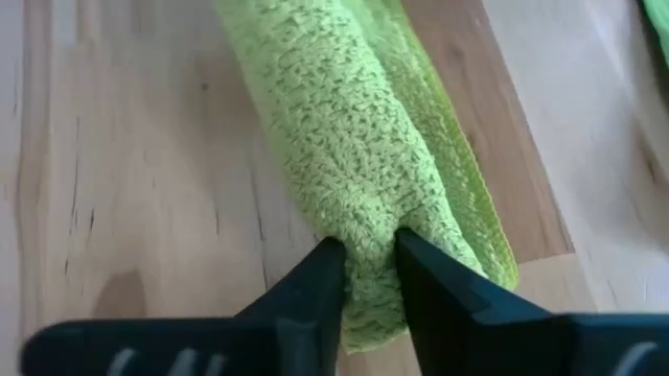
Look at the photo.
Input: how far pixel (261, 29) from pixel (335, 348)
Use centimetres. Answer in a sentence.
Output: The straight-line distance between pixel (261, 29) and pixel (335, 348) is 9.0 cm.
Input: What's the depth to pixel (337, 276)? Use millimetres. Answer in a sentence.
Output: Along the camera's viewing axis, pixel (337, 276) is 81 mm out.
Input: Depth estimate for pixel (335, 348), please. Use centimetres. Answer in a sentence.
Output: Pixel (335, 348) appears at a camera distance of 8.1 cm.
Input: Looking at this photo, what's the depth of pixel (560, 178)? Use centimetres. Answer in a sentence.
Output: The camera sees pixel (560, 178) at a depth of 13.8 cm.
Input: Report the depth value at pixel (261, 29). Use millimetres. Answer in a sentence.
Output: In this image, the depth of pixel (261, 29) is roughly 100 mm.
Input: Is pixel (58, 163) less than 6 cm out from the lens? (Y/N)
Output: N.
